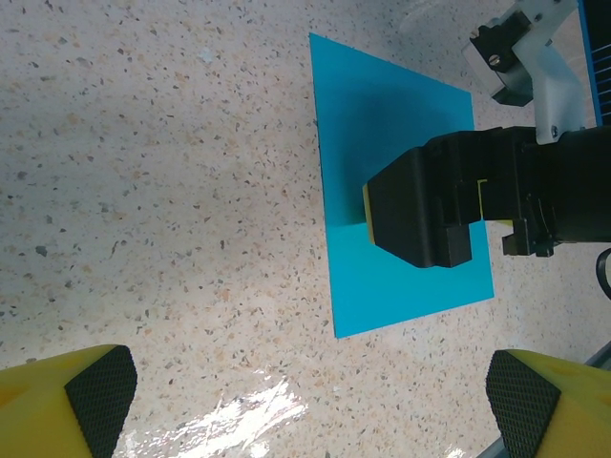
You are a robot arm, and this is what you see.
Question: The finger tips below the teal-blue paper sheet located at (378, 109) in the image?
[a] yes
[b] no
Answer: a

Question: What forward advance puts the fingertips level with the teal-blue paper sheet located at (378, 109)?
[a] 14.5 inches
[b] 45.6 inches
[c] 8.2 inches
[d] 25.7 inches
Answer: c

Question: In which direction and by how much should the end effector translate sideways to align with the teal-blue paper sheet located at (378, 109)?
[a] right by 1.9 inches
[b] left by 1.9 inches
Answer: a

